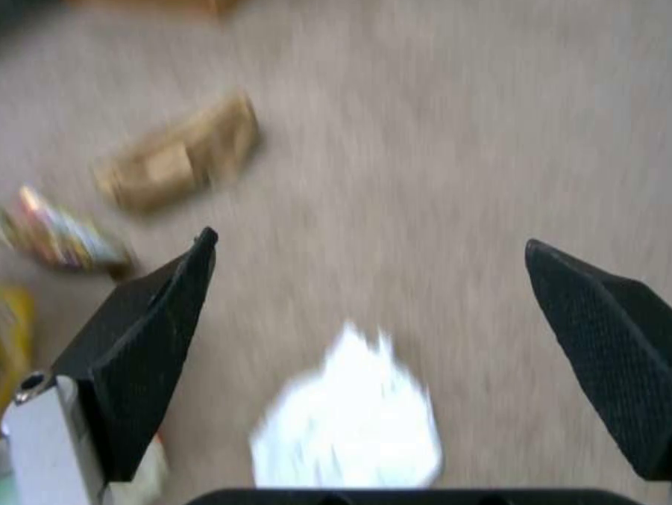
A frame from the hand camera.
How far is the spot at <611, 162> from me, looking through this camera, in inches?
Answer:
approximately 14.2 in
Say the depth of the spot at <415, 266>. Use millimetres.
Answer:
approximately 318 mm
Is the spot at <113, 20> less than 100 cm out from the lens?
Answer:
yes
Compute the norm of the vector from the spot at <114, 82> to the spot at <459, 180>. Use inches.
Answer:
approximately 20.6 in
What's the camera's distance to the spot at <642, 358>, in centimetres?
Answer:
approximately 7.3 cm
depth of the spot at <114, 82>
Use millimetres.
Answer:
approximately 565 mm
